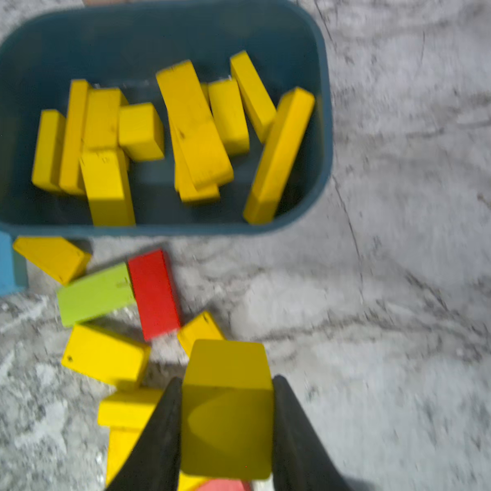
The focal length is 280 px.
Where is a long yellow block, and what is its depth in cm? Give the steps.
Location: (45, 172)
Endpoints: (46, 190), (51, 109)
Span in pixels = sqrt((51 - 46)**2 + (190 - 109)**2) = 81 px
Physical span ~ 6.4 cm
Depth = focal length * physical span / span in pixels = 280 * 6.4 / 81 = 22.1 cm
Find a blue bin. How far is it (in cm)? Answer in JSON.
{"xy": [111, 45], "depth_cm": 23.3}
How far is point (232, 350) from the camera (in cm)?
10.1
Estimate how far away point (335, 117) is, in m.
0.244
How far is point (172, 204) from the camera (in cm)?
23.9
